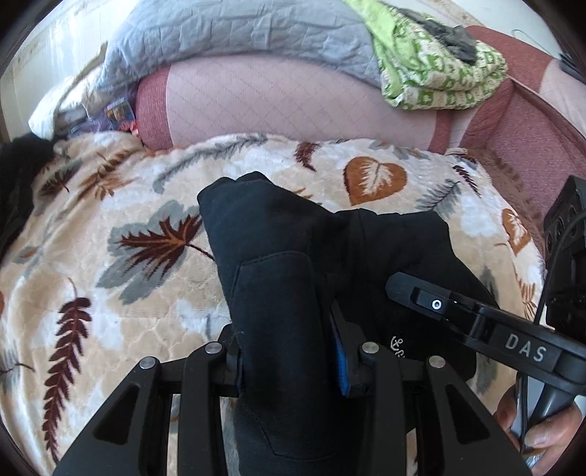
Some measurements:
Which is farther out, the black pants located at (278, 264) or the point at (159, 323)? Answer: The point at (159, 323).
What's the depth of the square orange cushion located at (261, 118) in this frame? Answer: Not in this picture.
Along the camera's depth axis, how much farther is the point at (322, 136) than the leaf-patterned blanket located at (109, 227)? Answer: 20.4 cm.
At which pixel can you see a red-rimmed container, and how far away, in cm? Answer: Can't see any red-rimmed container.
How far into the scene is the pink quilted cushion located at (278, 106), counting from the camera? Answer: 37.8 cm.
